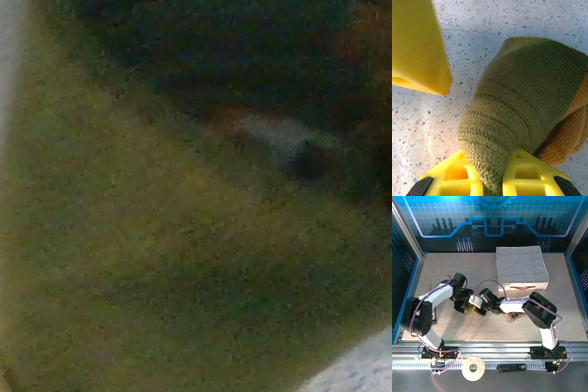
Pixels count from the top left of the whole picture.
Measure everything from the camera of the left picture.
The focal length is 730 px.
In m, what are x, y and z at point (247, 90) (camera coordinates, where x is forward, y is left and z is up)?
(0.103, -0.007, 0.015)

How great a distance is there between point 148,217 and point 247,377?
2.4cm

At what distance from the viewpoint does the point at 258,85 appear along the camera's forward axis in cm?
10.3

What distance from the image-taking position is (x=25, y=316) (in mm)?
86

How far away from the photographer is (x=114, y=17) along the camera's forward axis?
91mm

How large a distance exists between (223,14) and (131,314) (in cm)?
4.2

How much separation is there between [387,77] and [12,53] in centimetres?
5.4

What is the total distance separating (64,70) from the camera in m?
0.07

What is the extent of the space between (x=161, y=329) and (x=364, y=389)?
0.13 meters

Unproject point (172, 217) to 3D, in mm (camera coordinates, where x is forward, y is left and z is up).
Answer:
(72, 2, -2)

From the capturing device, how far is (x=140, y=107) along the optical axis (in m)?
0.07

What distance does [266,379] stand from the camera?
0.09 m

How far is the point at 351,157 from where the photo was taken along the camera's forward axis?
0.11 m

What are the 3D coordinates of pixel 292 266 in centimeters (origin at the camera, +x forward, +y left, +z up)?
(7.3, -1.0, -0.7)

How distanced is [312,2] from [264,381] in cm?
5.0

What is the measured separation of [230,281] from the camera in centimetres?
7.5

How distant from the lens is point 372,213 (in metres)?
0.07
